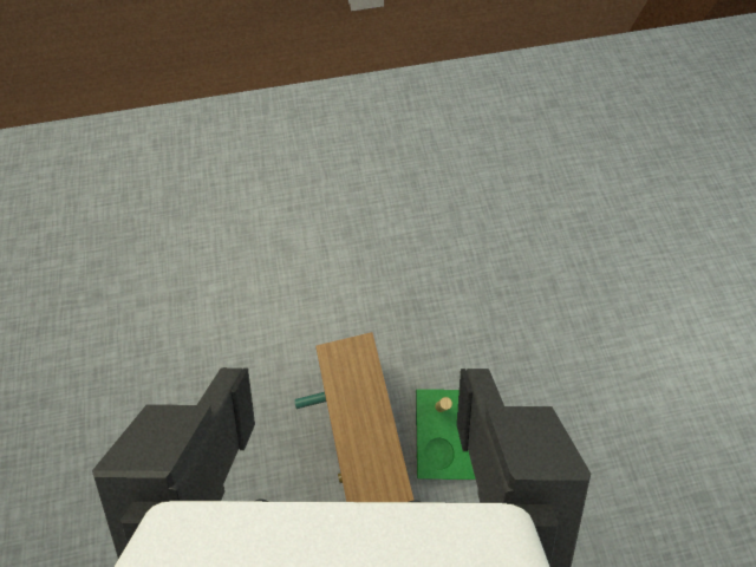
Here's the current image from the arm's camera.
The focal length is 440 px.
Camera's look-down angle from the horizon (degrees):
70
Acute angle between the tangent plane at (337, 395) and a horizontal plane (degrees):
0
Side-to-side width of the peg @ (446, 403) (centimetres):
1.2
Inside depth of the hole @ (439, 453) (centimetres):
0.7
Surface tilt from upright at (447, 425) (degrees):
90
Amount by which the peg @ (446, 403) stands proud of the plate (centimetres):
4.4
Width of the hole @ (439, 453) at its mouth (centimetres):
3.3
